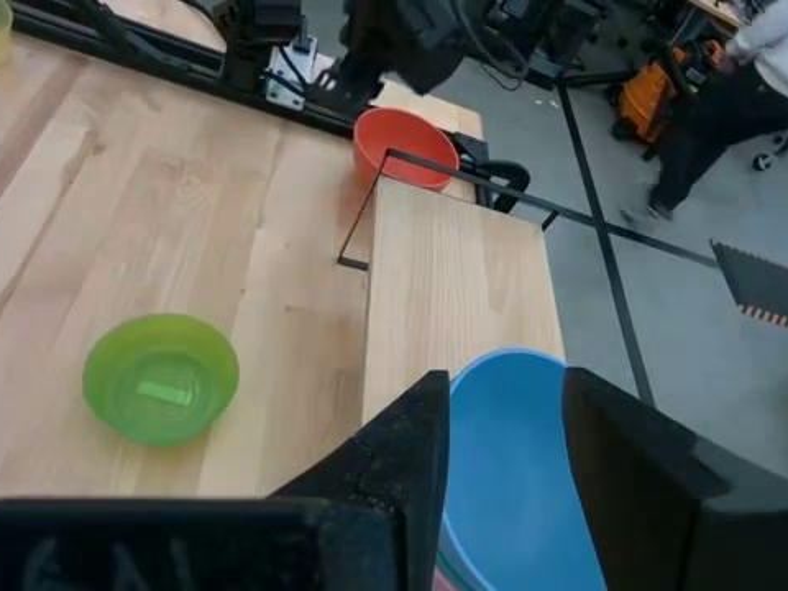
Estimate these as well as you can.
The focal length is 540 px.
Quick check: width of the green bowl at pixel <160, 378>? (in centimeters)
approximately 11.5 centimeters
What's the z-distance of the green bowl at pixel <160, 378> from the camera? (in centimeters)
approximately 48.3 centimeters
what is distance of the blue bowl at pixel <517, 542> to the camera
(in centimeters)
approximately 33.6 centimeters
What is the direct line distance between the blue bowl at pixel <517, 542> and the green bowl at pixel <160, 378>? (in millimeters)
approximately 350 millimeters
